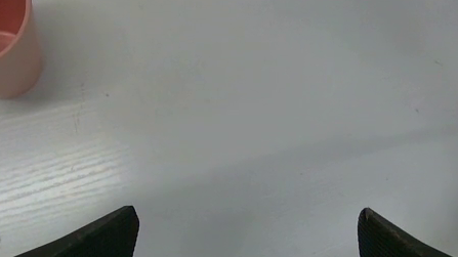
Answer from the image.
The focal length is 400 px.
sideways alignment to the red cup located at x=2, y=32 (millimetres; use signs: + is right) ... -210
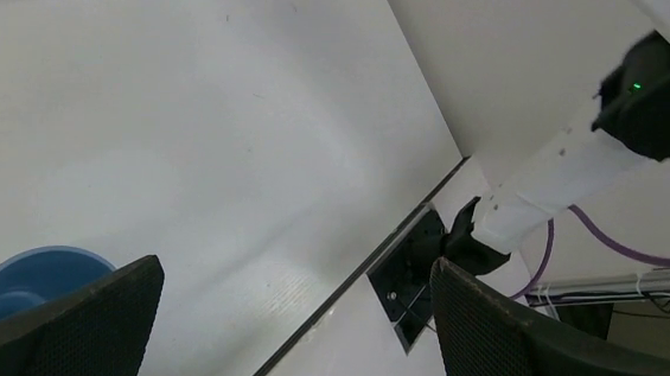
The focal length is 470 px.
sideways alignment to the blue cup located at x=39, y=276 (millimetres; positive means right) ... -161
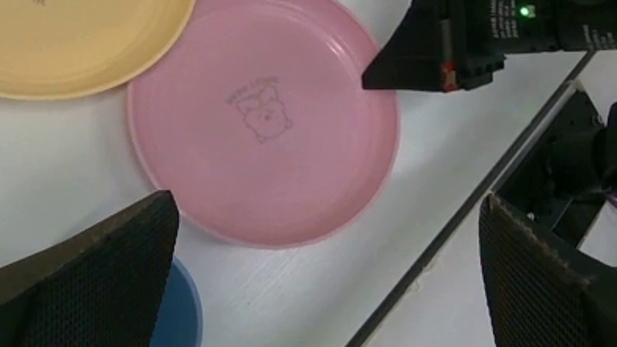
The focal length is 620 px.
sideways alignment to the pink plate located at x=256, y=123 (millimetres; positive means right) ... -64
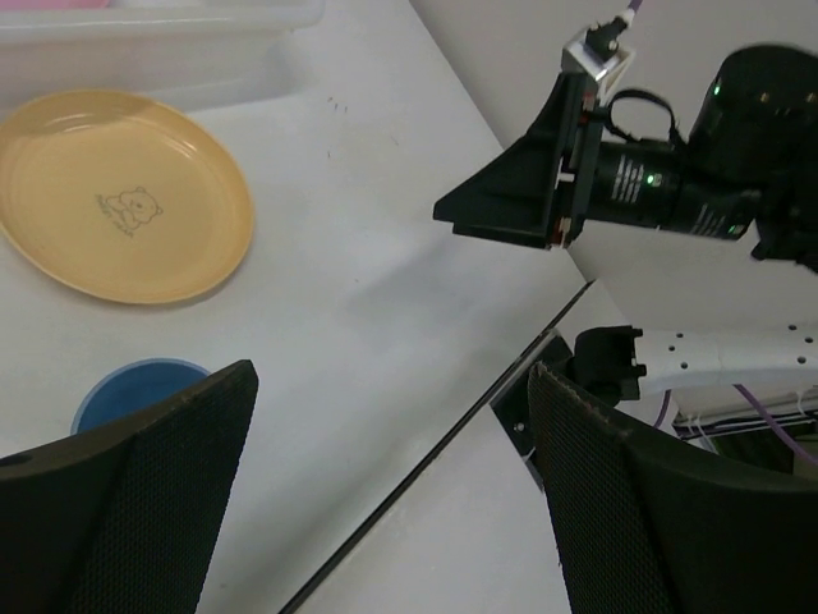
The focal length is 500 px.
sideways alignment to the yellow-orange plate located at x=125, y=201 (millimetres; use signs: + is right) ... -237
